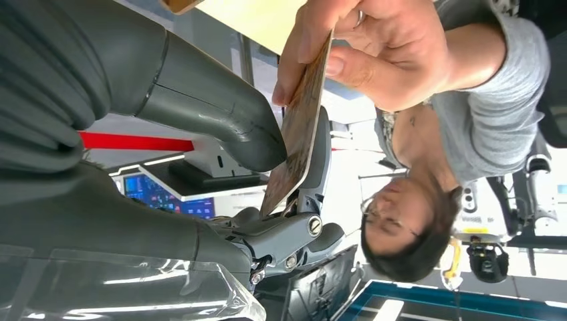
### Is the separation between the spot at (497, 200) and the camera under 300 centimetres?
yes

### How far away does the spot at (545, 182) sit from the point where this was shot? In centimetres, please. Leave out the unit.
134.0

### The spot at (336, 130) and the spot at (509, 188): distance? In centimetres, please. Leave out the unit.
425.7

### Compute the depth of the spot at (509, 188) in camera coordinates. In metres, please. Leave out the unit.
1.494

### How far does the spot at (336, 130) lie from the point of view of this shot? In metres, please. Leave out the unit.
5.676

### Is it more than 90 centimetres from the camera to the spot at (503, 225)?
yes

